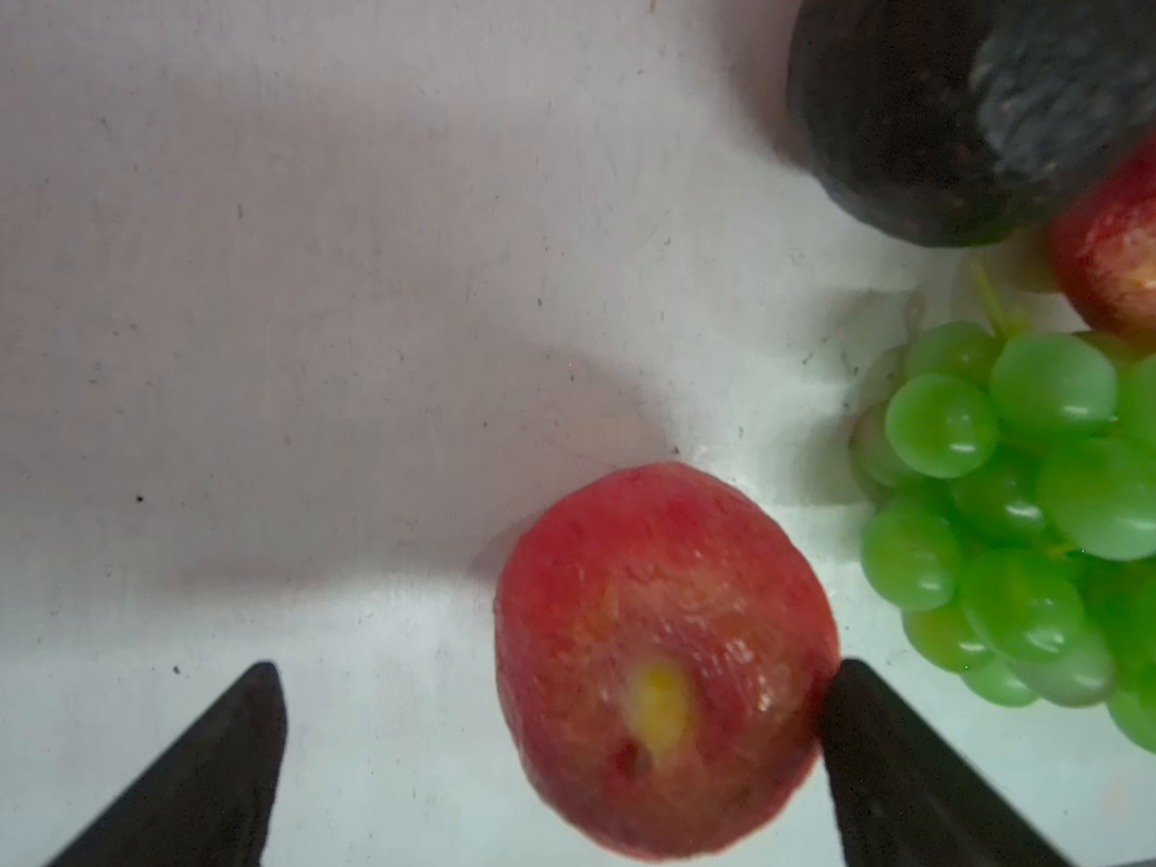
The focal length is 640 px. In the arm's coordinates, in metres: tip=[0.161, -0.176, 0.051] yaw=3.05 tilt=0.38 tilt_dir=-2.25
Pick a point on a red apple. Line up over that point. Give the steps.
Red apple: pixel (658, 659)
Going straight down, the gripper lands at: (539, 706)
Offset right in the picture ~ 0.016 m
Offset up in the picture ~ 0.008 m
Picture right, in the arm's axes = (cos(yaw), sin(yaw)) = (cos(3.05), sin(3.05)) = (-0.996, 0.091)
Picture up, in the arm's axes = (-sin(yaw), cos(yaw)) = (-0.091, -0.996)
Move = offset right * picture right + offset up * picture up = 0.016 * (-0.996, 0.091) + 0.008 * (-0.091, -0.996) = (-0.017, -0.007) m
Goal = tip + move = (0.161, -0.176) + (-0.017, -0.007) = (0.144, -0.183) m
Length of the move = sqrt((-0.017)**2 + (-0.007)**2) = 0.018 m
Lined up already (within 0.02 m)? 0.018 < 0.02, so yes
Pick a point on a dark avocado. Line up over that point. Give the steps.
Dark avocado: pixel (1016, 2)
Going straight down, the gripper lands at: (539, 706)
Offset right in the picture ~ 0.060 m
Offset up in the picture ~ 0.092 m
Picture right, in the arm's axes = (cos(yaw), sin(yaw)) = (cos(3.05), sin(3.05)) = (-0.996, 0.091)
Picture up, in the arm's axes = (-sin(yaw), cos(yaw)) = (-0.091, -0.996)
Move = offset right * picture right + offset up * picture up = 0.060 * (-0.996, 0.091) + 0.092 * (-0.091, -0.996) = (-0.068, -0.086) m
Goal = tip + move = (0.161, -0.176) + (-0.068, -0.086) = (0.093, -0.262) m
Length of the move = sqrt((-0.068)**2 + (-0.086)**2) = 0.110 m
Lined up already (within 0.02 m)? 0.110 >= 0.02, so no
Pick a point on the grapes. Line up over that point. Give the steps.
Grapes: pixel (1114, 530)
Going straight down, the gripper lands at: (539, 706)
Offset right in the picture ~ 0.094 m
Offset up in the picture ~ 0.020 m
Picture right, in the arm's axes = (cos(yaw), sin(yaw)) = (cos(3.05), sin(3.05)) = (-0.996, 0.091)
Picture up, in the arm's axes = (-sin(yaw), cos(yaw)) = (-0.091, -0.996)
Move = offset right * picture right + offset up * picture up = 0.094 * (-0.996, 0.091) + 0.020 * (-0.091, -0.996) = (-0.095, -0.011) m
Goal = tip + move = (0.161, -0.176) + (-0.095, -0.011) = (0.066, -0.187) m
Length of the move = sqrt((-0.095)**2 + (-0.011)**2) = 0.096 m
Lined up already (within 0.02 m)? 0.096 >= 0.02, so no
